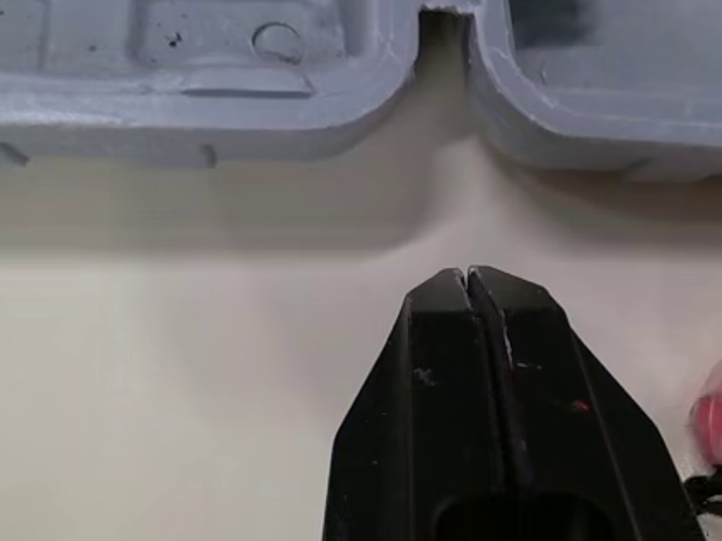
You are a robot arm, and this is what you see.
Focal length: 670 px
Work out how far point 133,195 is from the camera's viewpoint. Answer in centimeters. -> 10.2 cm
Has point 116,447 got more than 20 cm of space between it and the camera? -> no
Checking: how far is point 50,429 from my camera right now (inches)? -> 3.6 in
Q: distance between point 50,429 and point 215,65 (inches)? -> 2.1 in
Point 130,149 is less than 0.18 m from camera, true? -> yes
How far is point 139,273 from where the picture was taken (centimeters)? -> 9.9 cm
